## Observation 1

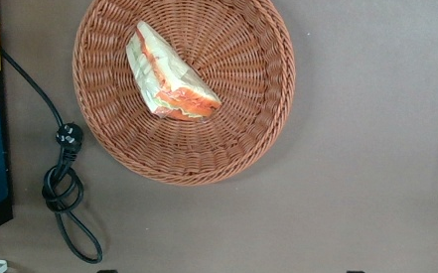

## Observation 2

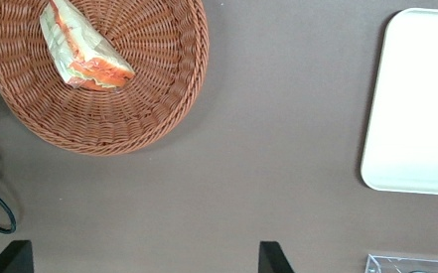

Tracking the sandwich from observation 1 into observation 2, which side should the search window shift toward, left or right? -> Left
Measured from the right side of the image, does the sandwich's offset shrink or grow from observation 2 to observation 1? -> Shrink
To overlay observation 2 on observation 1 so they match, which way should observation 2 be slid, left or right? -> Right
